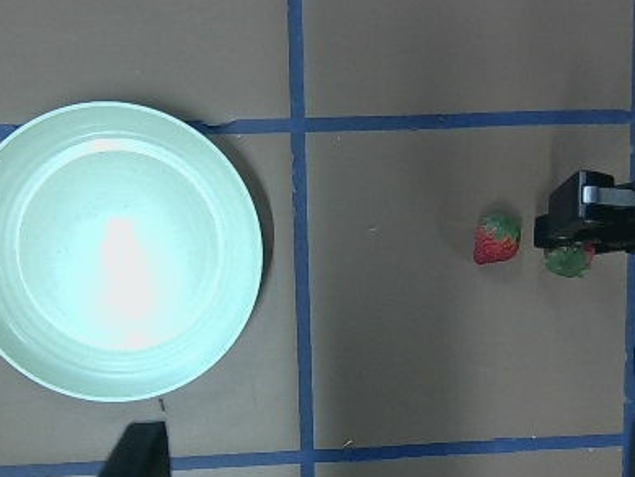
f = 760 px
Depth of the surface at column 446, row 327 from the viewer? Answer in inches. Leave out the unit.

21.3

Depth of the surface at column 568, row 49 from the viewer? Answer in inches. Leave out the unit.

20.5

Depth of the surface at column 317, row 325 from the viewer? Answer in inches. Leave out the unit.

21.1

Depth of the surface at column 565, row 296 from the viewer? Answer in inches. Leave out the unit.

21.3

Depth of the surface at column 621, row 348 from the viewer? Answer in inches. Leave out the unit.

21.5

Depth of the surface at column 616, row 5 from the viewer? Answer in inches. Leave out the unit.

20.5

